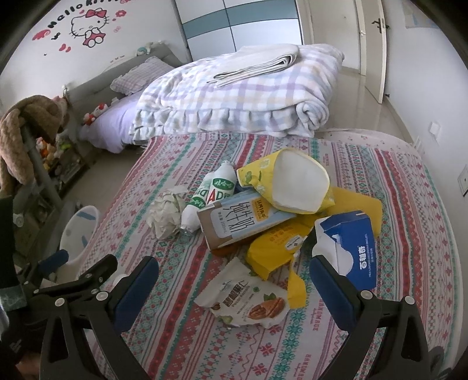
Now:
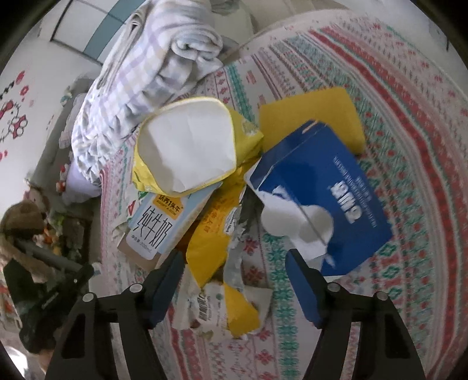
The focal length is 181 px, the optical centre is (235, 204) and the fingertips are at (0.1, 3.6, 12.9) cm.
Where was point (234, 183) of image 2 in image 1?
[300, 221]
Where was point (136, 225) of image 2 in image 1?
[228, 207]
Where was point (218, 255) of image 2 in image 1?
[279, 258]
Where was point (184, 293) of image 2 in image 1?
[219, 278]
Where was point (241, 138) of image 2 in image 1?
[326, 199]
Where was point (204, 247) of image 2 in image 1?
[269, 251]
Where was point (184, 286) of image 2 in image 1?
[223, 272]
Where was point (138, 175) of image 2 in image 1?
[262, 176]
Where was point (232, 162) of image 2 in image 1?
[316, 208]
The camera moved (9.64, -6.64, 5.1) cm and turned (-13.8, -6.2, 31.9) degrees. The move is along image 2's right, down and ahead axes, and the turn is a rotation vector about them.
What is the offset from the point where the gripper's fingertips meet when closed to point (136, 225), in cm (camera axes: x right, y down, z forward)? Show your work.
In image 1: (228, 207)
Lens distortion: too large to triangulate
Estimated depth ≈ 15.3 cm
Right of the camera ≈ -9.5 cm
Down from the camera ≈ 2.0 cm
Offset = (right, down, depth) − fingertips = (-9.5, 2.0, 15.3) − (0.1, 3.6, 12.9) = (-9.6, -1.6, 2.4) cm
Between the fingers? no
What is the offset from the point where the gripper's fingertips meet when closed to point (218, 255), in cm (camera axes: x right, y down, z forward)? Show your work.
In image 1: (279, 258)
Lens distortion: small
Without the rotation = (279, 258) rotated by (13.8, 6.2, -31.9) degrees = (309, 179)
Parallax in x = 309 − 218 = 91 px
Pixels from centre = 309 − 235 = 74 px
Depth = (focal length × move right − pixels from centre × move ahead) / parallax = (181 × 9.64 − 74 × 5.1) / 91 = (1744.84 − 377.4) / 91 = 1367.44 / 91 = 15.0 cm
Right of the camera = (x − centre x) × depth / focal length = (218 − 235) × 15.0 / 181 = -1.4 cm
Down from the camera = (y − centre y) × depth / focal length = (255 − 204) × 15.0 / 181 = 4.2 cm
Offset = (right, down, depth) − fingertips = (-1.4, 4.2, 15.0) − (0.1, 3.6, 12.9) = (-1.5, 0.6, 2.1) cm
Between the fingers? no
